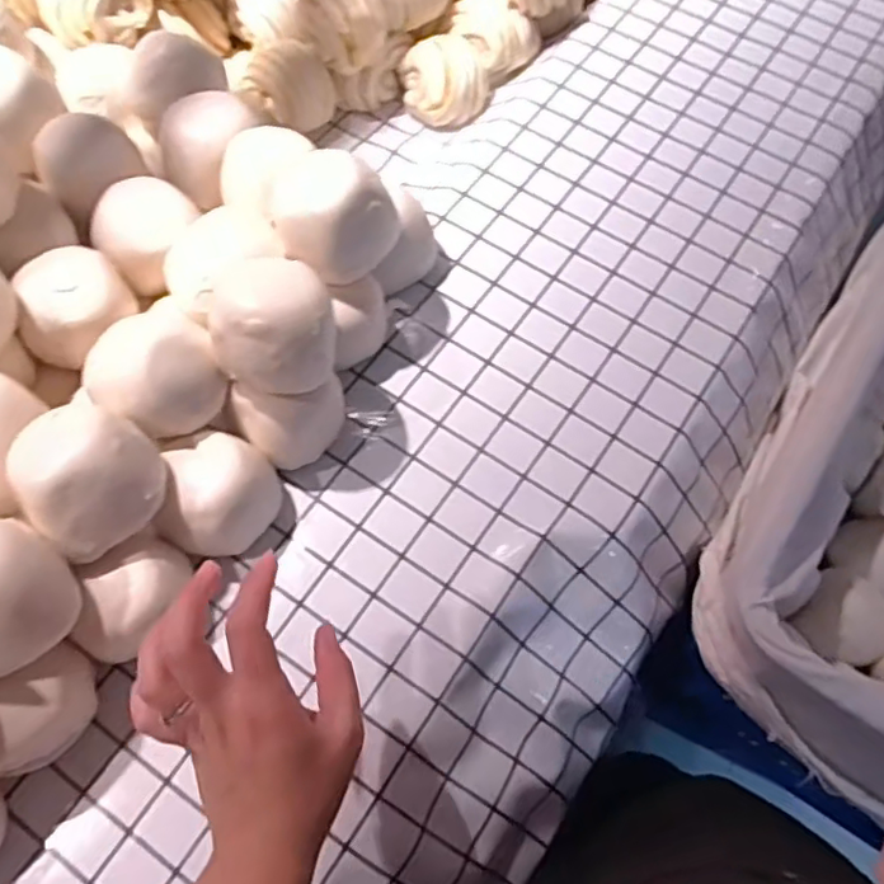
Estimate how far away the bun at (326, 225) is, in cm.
54.8
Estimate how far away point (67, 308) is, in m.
0.529
